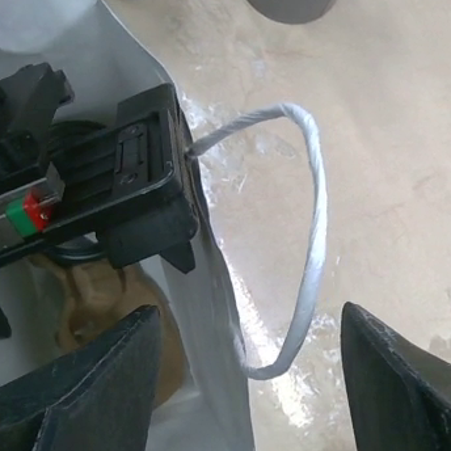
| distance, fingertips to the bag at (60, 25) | 6.0 inches |
